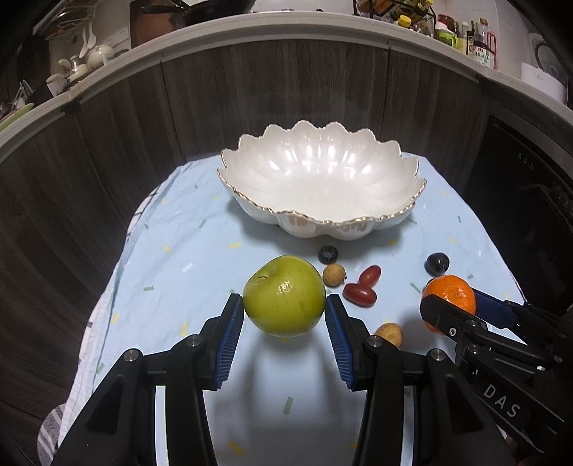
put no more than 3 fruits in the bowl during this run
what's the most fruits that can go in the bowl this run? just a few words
3 fruits
between the green apple seen at (x=285, y=296) and the dark berry seen at (x=328, y=253) which is further from camera
The dark berry.
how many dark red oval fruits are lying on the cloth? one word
two
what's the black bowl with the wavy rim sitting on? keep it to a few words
the bowl's white, on a light blue cloth
For my lab report, what is the width of the green apple seen at (x=285, y=296)? Answer in cm.
4.5 cm.
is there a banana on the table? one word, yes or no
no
